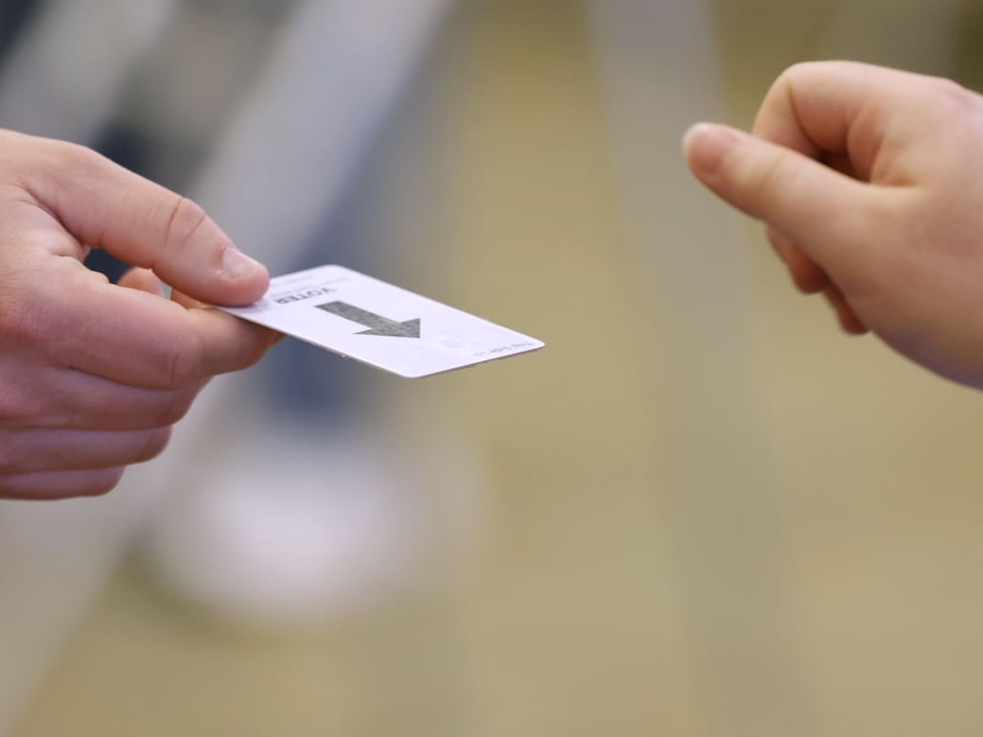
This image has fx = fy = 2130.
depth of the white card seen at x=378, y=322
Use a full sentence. The camera's distance to the white card seen at x=378, y=322 comes out to 55.1 cm.
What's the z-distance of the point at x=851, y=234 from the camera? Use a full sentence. The range from the camera to the point at x=851, y=234 is 54.0 cm.
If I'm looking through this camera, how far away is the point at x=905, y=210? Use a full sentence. In this image, the depth of the point at x=905, y=210 is roughly 53.4 cm.
